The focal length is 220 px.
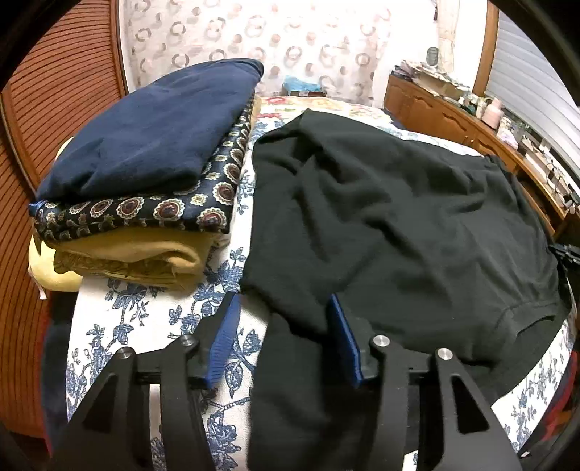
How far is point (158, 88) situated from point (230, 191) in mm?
197

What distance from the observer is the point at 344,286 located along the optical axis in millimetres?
122

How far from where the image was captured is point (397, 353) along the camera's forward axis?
0.213ft

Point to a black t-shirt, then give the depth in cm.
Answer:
[398, 218], 15.8 cm

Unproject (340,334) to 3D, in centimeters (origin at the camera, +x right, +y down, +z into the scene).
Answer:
(2.3, 3.7, 8.6)

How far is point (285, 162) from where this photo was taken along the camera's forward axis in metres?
0.197

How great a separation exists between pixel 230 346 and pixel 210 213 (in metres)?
0.063

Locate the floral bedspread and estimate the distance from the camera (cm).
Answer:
(145, 326), 11.1 cm

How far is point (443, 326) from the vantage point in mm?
109

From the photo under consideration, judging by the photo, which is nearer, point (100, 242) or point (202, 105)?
point (100, 242)

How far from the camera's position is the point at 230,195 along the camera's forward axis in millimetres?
115

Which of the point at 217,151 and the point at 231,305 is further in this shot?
the point at 217,151

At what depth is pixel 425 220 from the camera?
166mm

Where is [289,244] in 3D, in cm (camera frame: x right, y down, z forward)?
(0.3, -0.1, 13.9)

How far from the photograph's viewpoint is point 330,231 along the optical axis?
0.143 m

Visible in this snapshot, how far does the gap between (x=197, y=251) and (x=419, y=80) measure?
6.769 ft

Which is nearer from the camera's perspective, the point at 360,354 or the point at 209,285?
the point at 360,354

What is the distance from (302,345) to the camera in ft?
0.343
